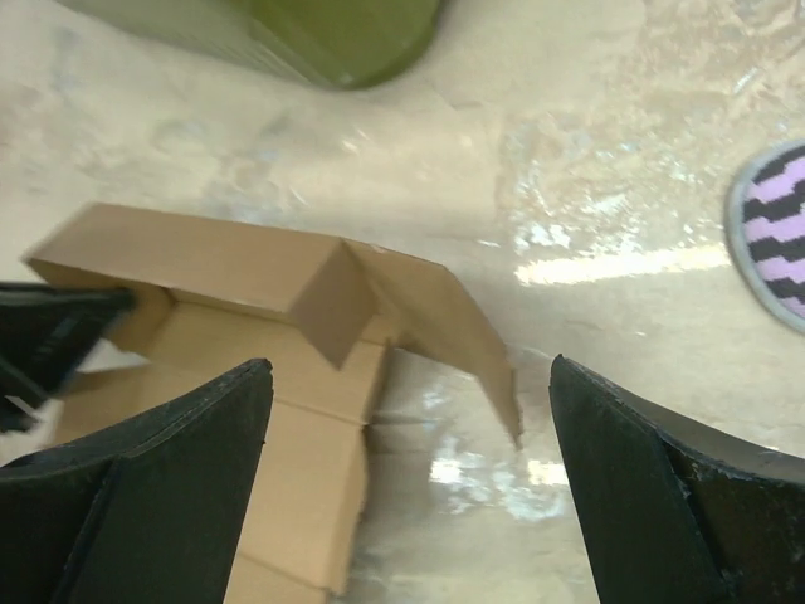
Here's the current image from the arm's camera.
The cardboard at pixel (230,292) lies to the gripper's left.
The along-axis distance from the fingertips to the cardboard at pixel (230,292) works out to 5.8 centimeters.
